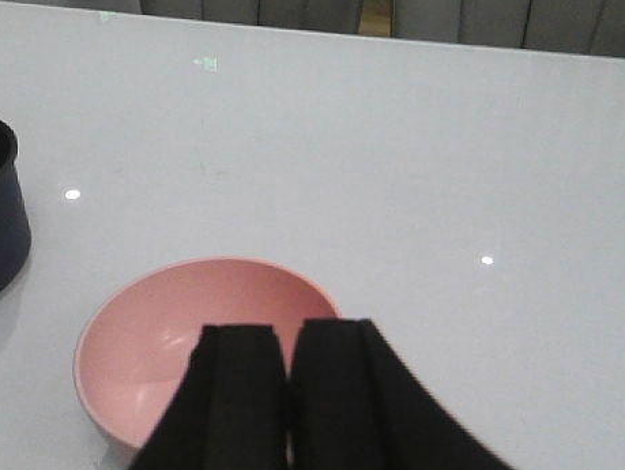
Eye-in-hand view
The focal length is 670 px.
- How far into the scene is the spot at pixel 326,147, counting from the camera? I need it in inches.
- 24.6 in
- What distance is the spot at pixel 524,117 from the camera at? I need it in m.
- 0.679 m
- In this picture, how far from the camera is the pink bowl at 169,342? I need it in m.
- 0.381 m
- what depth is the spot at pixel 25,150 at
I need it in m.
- 0.609 m
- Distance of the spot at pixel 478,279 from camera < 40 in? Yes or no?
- Yes
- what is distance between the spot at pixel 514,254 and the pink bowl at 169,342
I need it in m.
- 0.259 m
